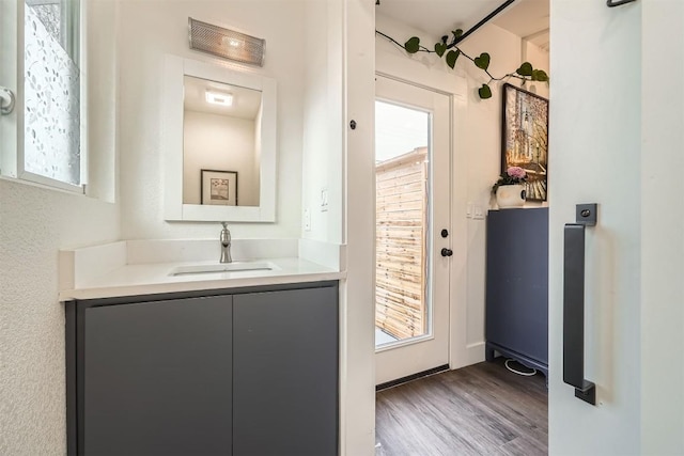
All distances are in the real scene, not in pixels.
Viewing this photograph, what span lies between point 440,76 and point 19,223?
224cm

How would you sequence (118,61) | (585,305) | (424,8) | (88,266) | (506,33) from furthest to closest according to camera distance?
1. (506,33)
2. (424,8)
3. (118,61)
4. (88,266)
5. (585,305)

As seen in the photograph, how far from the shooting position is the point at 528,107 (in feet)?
7.77

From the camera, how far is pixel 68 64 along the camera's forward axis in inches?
41.4

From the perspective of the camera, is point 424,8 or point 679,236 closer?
point 679,236

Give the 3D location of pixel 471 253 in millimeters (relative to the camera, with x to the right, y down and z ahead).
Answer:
(997, 197, 2170)

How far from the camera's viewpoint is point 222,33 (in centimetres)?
155

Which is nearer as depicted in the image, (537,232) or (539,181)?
(537,232)

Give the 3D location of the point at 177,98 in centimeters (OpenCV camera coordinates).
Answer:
(-85, -67, 147)

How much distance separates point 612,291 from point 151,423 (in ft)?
4.20

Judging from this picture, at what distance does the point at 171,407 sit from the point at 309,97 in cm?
159

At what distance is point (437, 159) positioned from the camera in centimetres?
202

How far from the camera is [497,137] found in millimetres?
2281

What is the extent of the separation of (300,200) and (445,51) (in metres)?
1.48

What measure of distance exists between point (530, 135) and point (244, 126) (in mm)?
2294

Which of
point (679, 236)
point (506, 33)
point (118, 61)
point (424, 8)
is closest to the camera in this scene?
point (679, 236)

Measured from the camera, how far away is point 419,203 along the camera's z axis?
1.99 m

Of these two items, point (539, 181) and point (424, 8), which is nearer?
point (424, 8)

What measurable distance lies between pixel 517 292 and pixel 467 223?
1.91 feet

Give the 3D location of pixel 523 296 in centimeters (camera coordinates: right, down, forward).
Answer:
(125, 47, 195)

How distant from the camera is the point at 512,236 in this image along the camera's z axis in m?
2.04

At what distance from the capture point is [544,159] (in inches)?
97.3

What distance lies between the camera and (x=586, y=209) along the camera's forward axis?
1.61 ft
